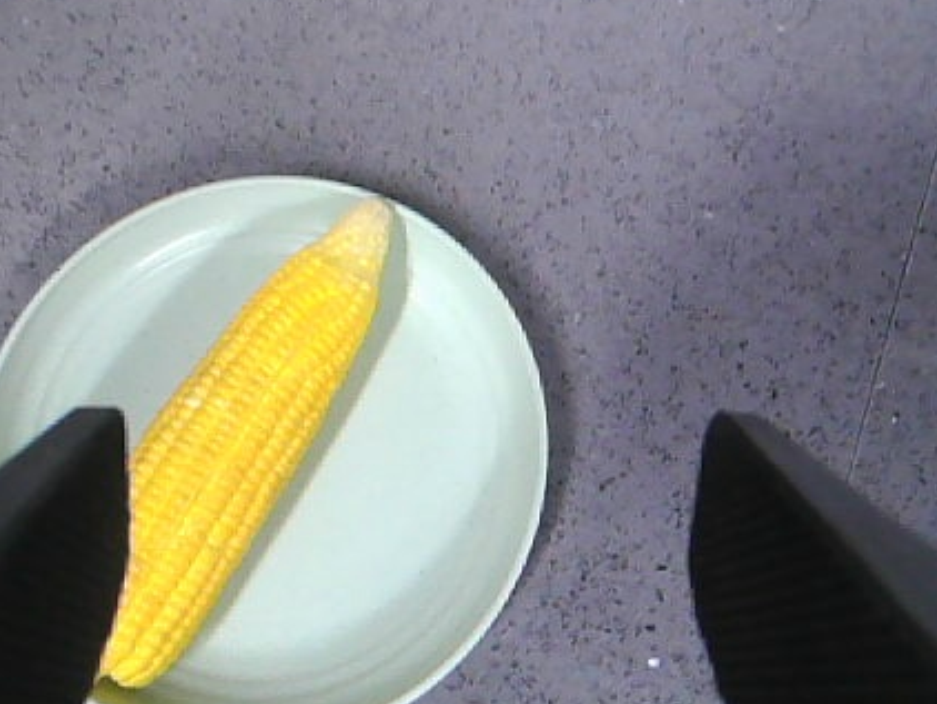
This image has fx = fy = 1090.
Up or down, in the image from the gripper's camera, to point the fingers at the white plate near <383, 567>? Down
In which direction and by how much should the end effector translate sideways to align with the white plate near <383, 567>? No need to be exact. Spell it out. Left nine millimetres
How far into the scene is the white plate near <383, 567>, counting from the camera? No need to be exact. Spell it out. Three hundred sixty-three millimetres
